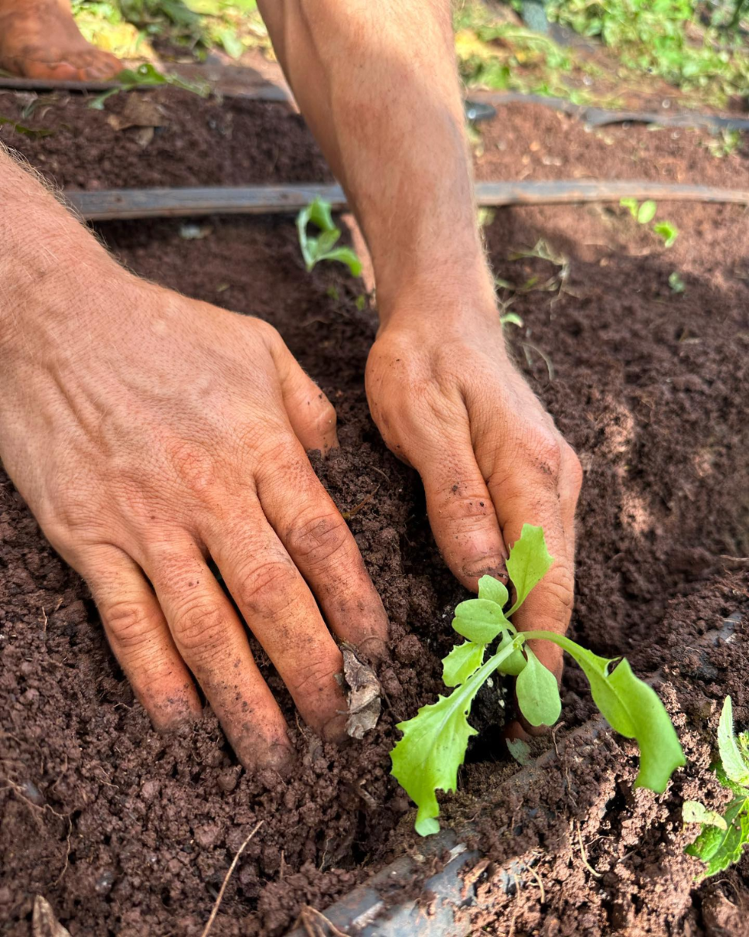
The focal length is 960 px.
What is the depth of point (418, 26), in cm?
47.9
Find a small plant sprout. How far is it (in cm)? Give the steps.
Position in the image: (534, 689)
Endpoints: (399, 724), (632, 672)
Size in the image = sqrt((632 - 399)**2 + (724 - 672)**2) = 239 px
Real size ~ 8.0 cm
Distance from the camera = focal length * real size / size in the image = 960 * 8.0 / 239 = 32.1 cm
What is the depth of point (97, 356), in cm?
37.1
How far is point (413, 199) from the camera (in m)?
0.455
